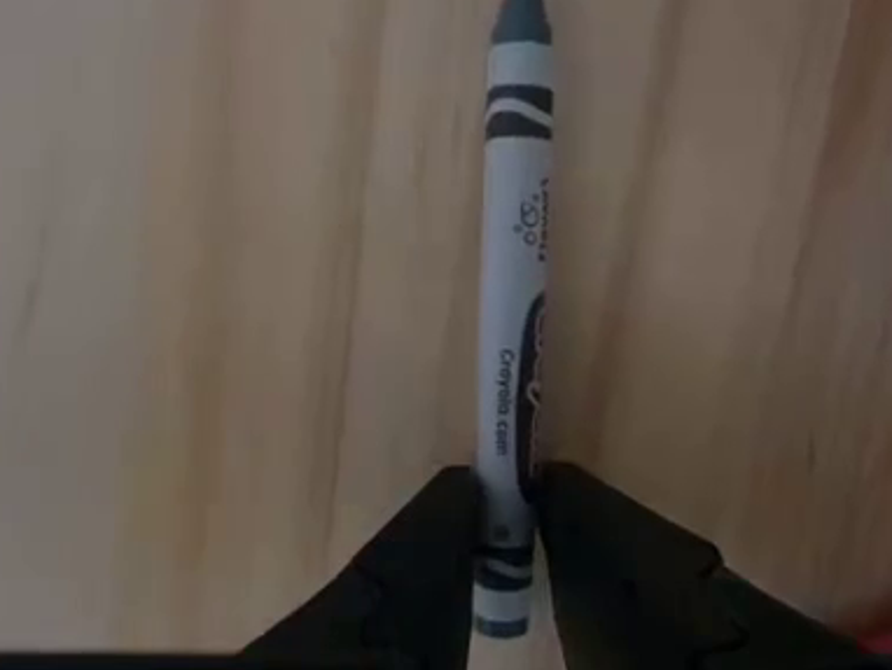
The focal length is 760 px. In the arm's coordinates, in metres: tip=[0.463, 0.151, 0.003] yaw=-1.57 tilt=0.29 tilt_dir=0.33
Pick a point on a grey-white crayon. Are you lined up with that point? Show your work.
Grey-white crayon: pixel (521, 64)
Going straight down, the gripper lands at: (525, 503)
Error right in the picture ≈ -0.001 m
Error up in the picture ≈ 0.057 m
Picture right, in the arm's axes = (cos(yaw), sin(yaw)) = (cos(-1.57), sin(-1.57)) = (0.001, -1.000)
Picture up, in the arm's axes = (-sin(yaw), cos(yaw)) = (1.000, 0.001)
Move = error right × picture right + error up × picture up = -0.001 × (0.001, -1.000) + 0.057 × (1.000, 0.001) = (0.057, 0.001) m
New position = tip + move = (0.463, 0.151) + (0.057, 0.001) = (0.520, 0.152) m
Length of the move = √(0.057² + 0.001²) = 0.057 m
Lined up (within 0.02 m)? 0.057 ≥ 0.02, so no
